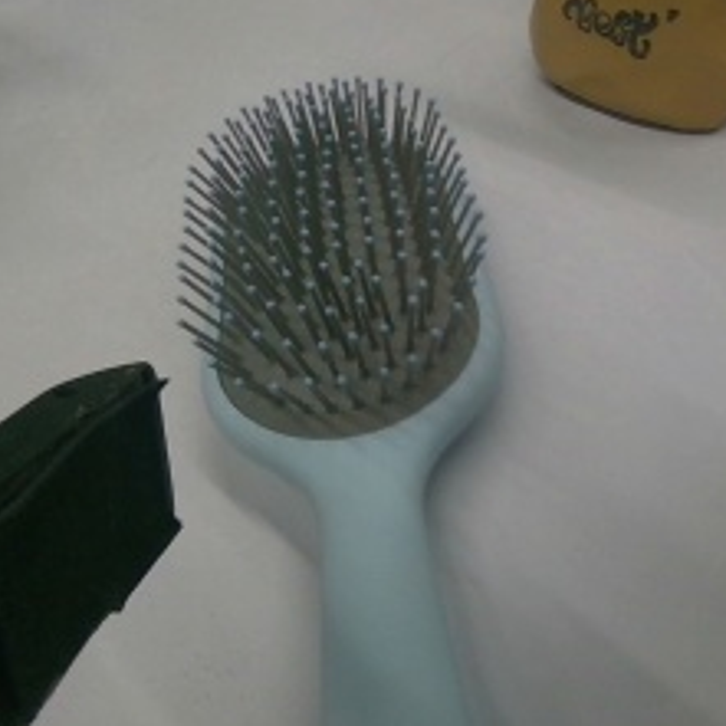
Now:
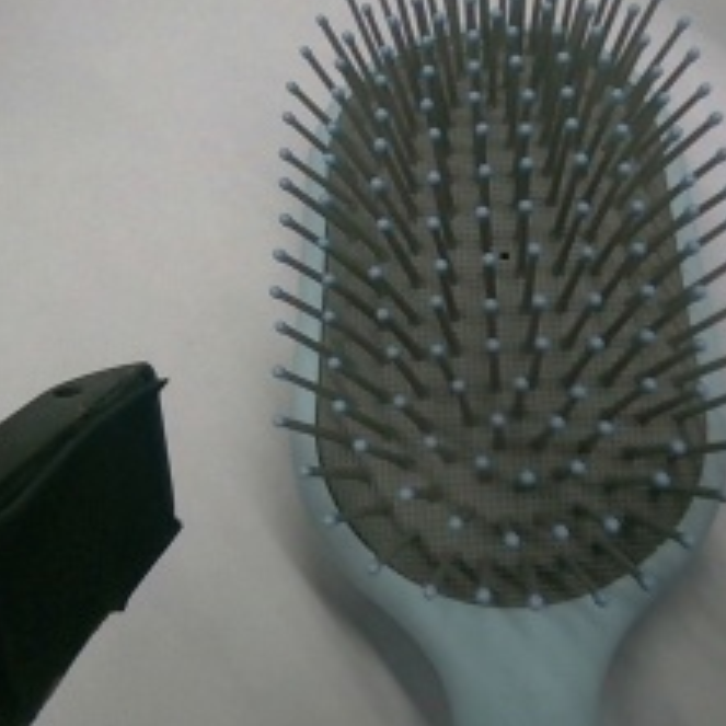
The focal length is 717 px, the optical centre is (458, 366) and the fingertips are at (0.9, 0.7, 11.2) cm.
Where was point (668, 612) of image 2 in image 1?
[475, 448]
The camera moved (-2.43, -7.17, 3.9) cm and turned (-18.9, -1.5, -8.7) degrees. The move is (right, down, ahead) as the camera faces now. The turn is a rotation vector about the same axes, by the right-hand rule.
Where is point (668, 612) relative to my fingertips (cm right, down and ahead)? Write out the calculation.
Same point in image 1: (475, 448)
Lens distortion: small
Corrected for the turn = (475, 448) rotated by (18.9, 1.5, 8.7) degrees = (500, 213)
Shift in y = 213 - 612 = -399 px
Pixels from centre = 213 - 366 = -153 px
Depth = (focal length * move down - pixels from centre * move ahead) / shift = (717 * (-7.17) - (-153) * 3.9) / (-399) = (-5140.89 - (-596.7)) / (-399) = -4544.19 / (-399) = 11.4 cm
Right of the camera = (x - centre x) * depth / focal length = (668 - 458) * 11.4 / 717 = 3.3 cm
Down from the camera = (y - centre y) * depth / focal length = (612 - 366) * 11.4 / 717 = 3.9 cm
Offset = (right, down, depth) - fingertips = (3.3, 3.9, 11.4) - (0.9, 0.7, 11.2) = (2.4, 3.2, 0.2) cm
Between the fingers? no
